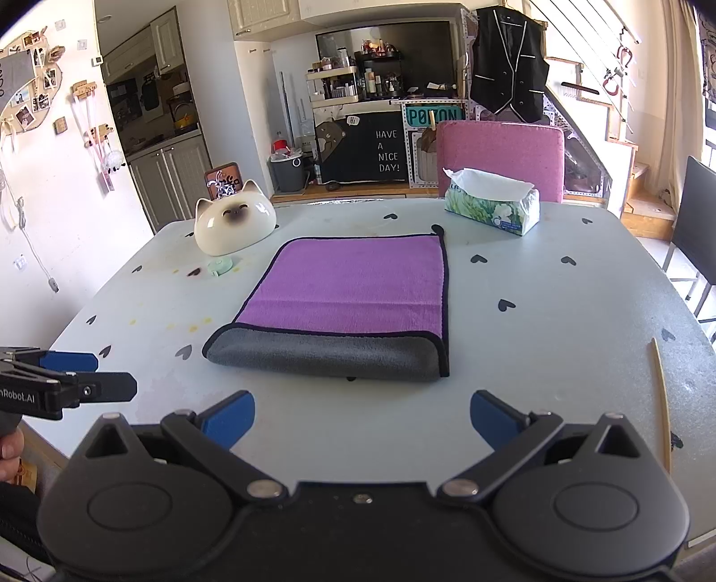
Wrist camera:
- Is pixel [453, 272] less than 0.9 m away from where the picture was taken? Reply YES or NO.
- YES
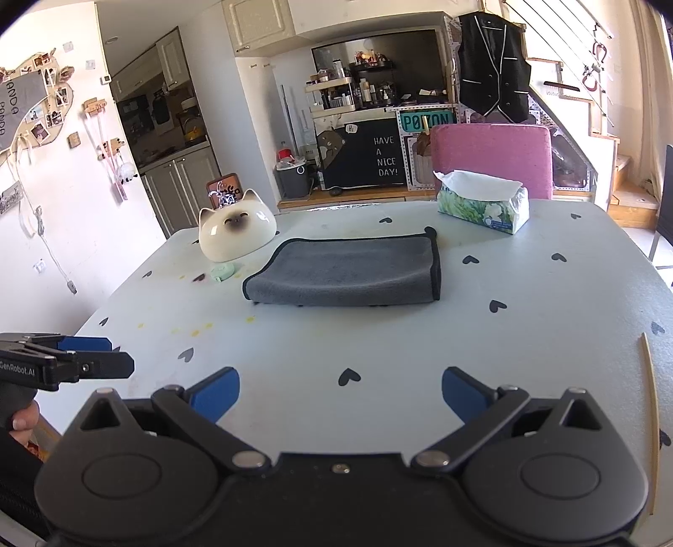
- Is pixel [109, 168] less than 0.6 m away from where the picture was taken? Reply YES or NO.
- NO
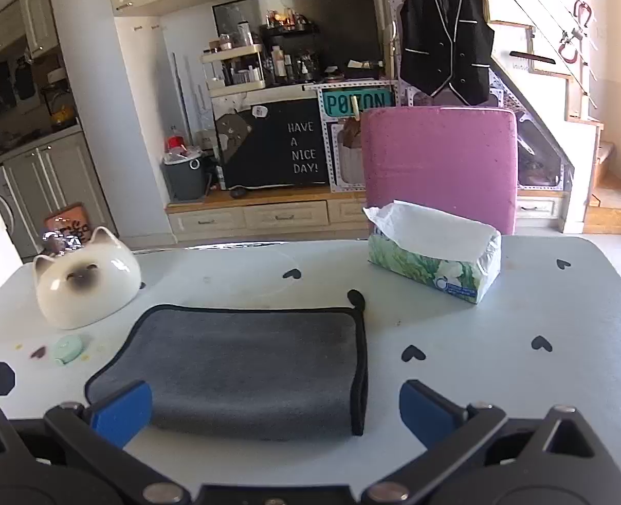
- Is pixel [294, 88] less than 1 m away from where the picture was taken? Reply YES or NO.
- NO
